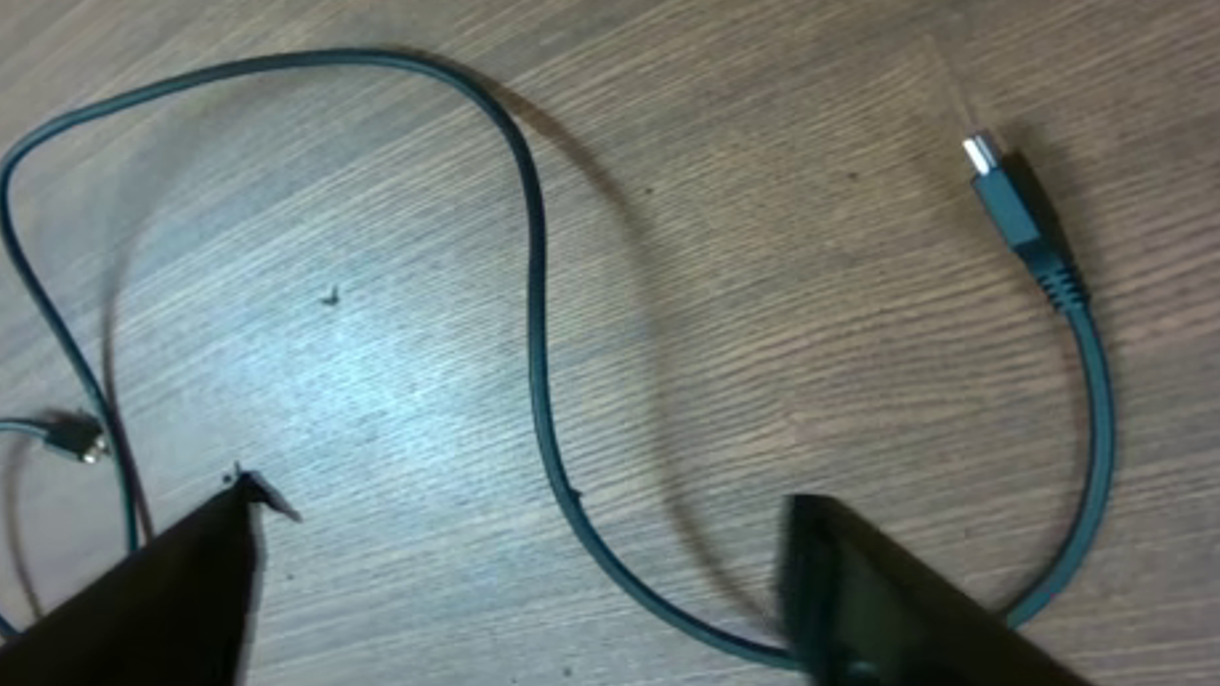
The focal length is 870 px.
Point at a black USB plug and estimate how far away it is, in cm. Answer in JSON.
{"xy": [1008, 190], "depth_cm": 22.1}
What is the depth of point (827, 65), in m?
0.258
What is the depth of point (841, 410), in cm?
25.3
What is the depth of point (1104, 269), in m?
0.227
